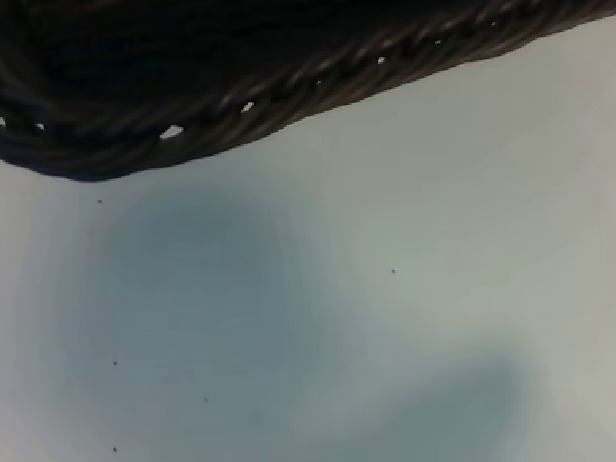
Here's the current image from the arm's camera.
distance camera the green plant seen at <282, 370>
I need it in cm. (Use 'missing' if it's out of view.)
missing

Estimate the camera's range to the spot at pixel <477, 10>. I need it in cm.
24.7 centimetres

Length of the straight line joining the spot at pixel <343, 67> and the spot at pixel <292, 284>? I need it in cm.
10.8 centimetres

